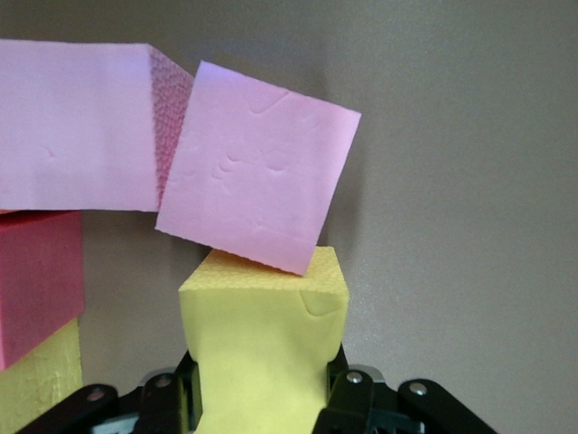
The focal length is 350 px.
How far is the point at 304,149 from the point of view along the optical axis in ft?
0.410

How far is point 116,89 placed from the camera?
0.388 ft

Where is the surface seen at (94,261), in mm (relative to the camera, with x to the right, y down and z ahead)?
(-111, 24, 196)

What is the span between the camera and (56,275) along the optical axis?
0.172m

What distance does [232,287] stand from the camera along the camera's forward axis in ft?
0.401

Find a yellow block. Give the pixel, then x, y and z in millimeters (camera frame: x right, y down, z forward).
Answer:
(264, 348), at (-10, 47, 127)

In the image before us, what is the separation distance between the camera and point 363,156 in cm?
18.3

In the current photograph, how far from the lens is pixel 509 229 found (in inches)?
7.37

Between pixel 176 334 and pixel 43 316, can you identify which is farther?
pixel 176 334

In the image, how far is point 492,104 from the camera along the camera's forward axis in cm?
17.7

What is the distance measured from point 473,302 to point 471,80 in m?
0.119

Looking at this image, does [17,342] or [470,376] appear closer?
[17,342]

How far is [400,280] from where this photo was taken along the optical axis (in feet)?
0.635

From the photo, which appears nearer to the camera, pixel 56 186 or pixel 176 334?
pixel 56 186

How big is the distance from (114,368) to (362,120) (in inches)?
7.92

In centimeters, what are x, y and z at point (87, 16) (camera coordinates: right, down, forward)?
(-10.4, -10.2, 17.6)

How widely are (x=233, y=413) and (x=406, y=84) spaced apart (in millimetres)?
170

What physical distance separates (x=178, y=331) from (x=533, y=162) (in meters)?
0.215
